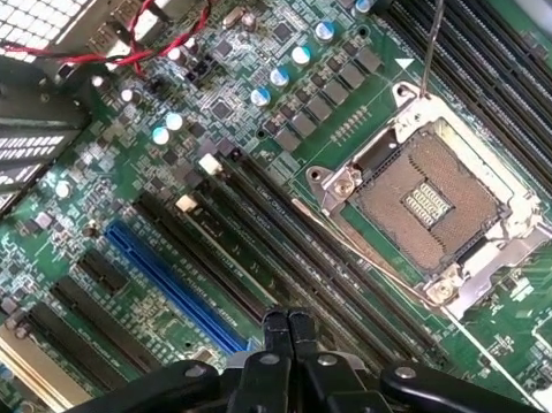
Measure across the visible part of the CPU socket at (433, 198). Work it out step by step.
Real size ≈ 6.5 cm
Edges: (390, 240), (490, 144)
Size in pixels = √((490 - 390)² + (240 - 144)²) = 139 px
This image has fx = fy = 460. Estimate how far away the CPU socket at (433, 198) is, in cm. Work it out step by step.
Distance from the camera = focal length × real size / size in pixels = 460 × 6.5 / 139 = 21.5 cm
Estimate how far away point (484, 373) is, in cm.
22.4
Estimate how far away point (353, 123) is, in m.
0.213
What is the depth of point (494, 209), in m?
0.213
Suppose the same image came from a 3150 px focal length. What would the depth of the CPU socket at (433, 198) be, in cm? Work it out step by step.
Distance from the camera = focal length × real size / size in pixels = 3150 × 6.5 / 139 = 147.3 cm
